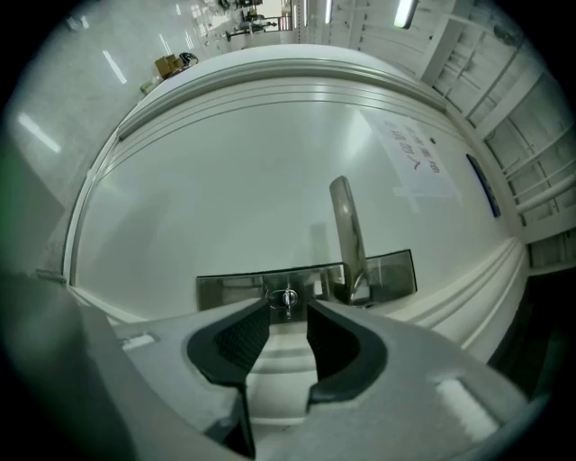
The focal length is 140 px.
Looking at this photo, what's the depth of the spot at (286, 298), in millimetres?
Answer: 148
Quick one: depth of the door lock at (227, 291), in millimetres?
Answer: 152
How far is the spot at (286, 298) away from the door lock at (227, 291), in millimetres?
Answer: 75
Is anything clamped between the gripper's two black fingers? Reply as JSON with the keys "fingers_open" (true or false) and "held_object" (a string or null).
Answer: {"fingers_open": true, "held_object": null}
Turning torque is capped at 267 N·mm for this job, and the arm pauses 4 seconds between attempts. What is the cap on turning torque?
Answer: 267 N·mm
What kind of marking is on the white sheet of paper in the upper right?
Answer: It has reddish printed or written characters on it.
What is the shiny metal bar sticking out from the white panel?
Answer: It is a door handle.
